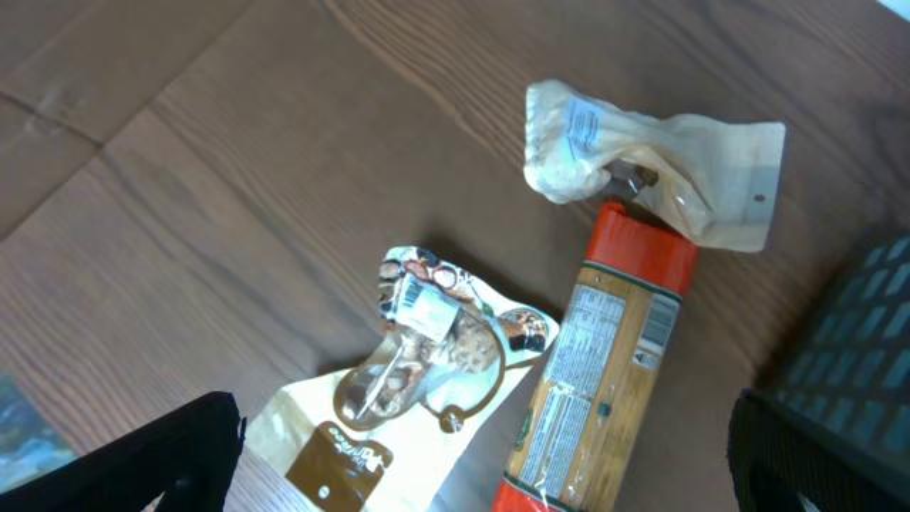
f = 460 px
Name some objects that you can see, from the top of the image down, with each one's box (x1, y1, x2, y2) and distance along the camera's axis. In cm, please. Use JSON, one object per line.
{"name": "white snack bag", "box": [525, 80, 785, 252], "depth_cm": 38.0}
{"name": "dark gray plastic basket", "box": [772, 236, 910, 475], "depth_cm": 27.8}
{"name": "white snack bag", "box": [246, 247, 559, 512], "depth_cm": 37.8}

